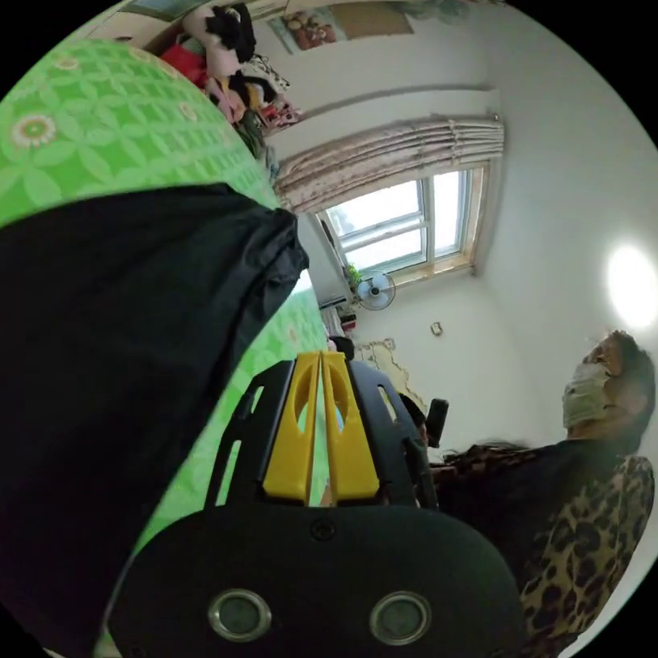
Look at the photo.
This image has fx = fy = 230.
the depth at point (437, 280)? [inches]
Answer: 138 in
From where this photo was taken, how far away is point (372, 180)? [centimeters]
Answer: 189 cm
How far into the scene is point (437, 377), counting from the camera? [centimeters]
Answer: 291 cm
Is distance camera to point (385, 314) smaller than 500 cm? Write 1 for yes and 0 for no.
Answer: 1
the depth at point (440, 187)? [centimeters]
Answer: 239 cm
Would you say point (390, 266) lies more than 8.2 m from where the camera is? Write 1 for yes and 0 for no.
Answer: 0
